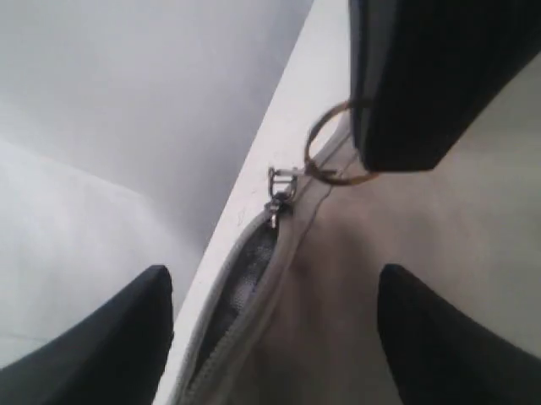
Input: How far is the spot at (303, 75) from me, looking through this camera, in cm? Number only.
Output: 48.9
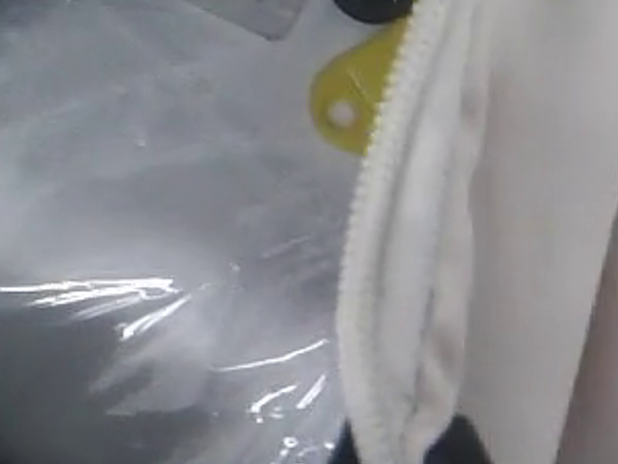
Input: How far is the spot at (214, 372) from me, looking through this camera, in cm? Number only.
Output: 21.9
